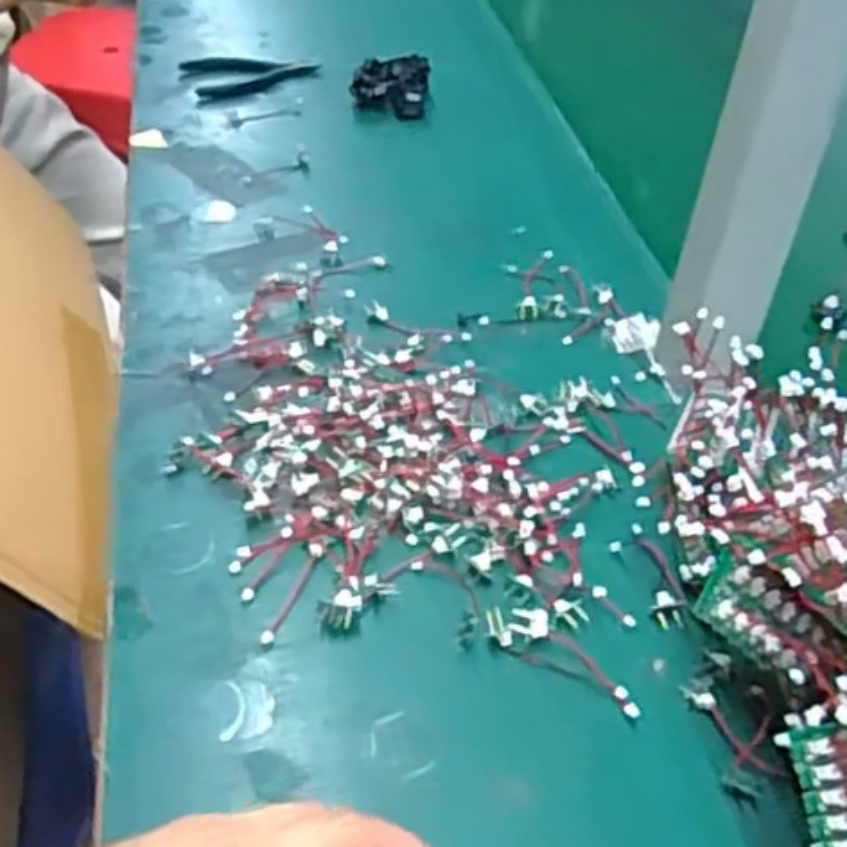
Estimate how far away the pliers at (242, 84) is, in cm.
90.6
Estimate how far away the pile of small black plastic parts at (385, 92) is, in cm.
87.5
